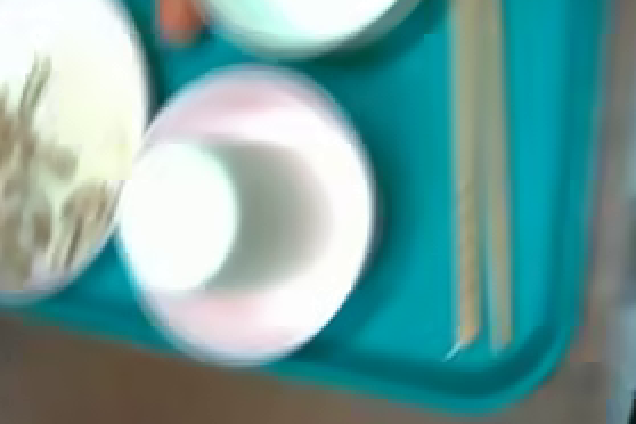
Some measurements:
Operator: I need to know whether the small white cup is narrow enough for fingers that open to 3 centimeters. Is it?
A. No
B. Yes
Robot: A
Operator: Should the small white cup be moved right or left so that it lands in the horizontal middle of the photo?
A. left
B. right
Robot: B
